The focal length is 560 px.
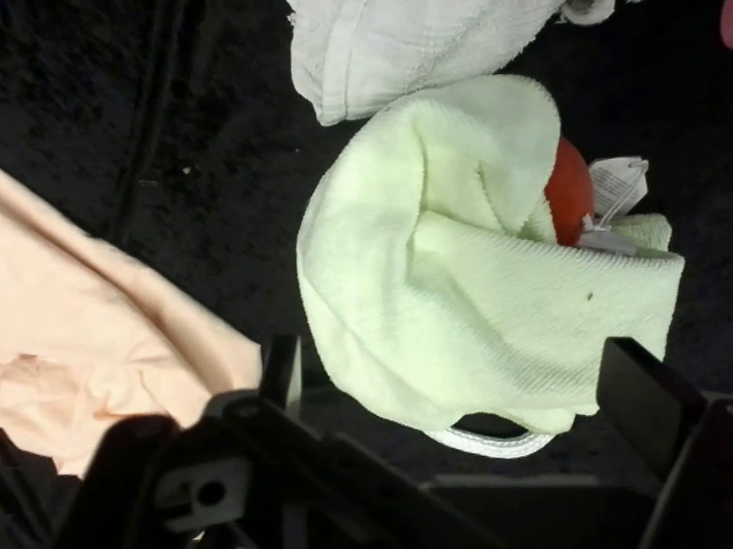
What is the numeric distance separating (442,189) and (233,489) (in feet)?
0.535

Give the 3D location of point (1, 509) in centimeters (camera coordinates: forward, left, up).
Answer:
(49.1, 32.9, -21.2)

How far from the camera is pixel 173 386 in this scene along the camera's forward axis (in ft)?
1.216

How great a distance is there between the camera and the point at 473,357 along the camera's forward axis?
23.7 cm

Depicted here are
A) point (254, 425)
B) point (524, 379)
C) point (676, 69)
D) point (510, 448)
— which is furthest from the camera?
point (510, 448)

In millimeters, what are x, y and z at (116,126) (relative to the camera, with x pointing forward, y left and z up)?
(361, 164, 97)

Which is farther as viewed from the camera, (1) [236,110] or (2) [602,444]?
(2) [602,444]

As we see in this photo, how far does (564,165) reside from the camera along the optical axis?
0.920 feet

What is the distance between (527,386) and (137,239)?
0.927 feet

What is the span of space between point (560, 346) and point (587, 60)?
164 millimetres

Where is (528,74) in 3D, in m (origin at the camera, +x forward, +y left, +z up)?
(0.314, -0.089, 0.111)

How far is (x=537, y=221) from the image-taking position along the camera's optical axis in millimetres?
248

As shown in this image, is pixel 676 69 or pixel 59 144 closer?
pixel 676 69

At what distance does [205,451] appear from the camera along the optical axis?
0.110 meters

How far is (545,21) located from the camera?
0.990 feet

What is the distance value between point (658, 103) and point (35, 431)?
0.464 metres

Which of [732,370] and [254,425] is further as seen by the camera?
[732,370]

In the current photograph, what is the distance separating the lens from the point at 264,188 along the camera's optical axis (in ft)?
1.187

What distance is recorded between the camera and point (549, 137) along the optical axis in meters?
0.242

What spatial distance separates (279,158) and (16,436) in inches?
11.51

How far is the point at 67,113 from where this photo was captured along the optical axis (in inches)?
14.29

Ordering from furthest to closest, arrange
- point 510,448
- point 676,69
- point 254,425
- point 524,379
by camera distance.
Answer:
point 510,448
point 676,69
point 524,379
point 254,425

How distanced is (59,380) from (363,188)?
29.1 cm
